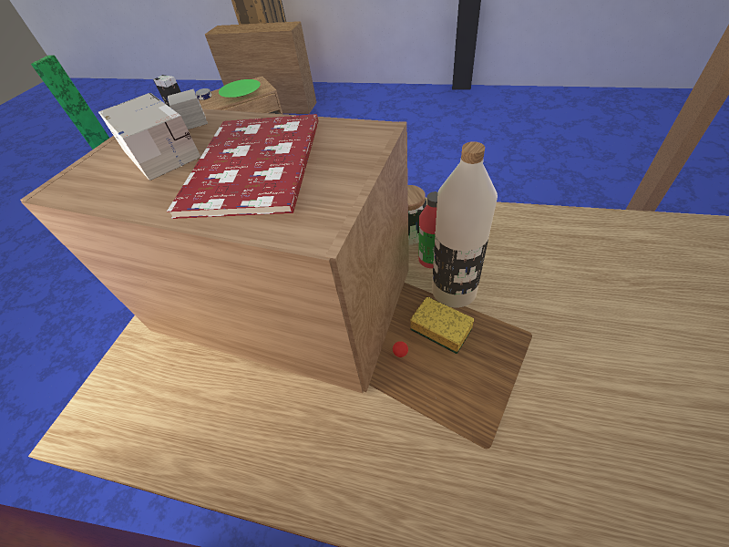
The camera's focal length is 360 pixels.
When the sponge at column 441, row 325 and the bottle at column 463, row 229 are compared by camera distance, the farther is the sponge.
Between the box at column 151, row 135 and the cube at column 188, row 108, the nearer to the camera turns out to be the box.
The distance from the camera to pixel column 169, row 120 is 47 cm.
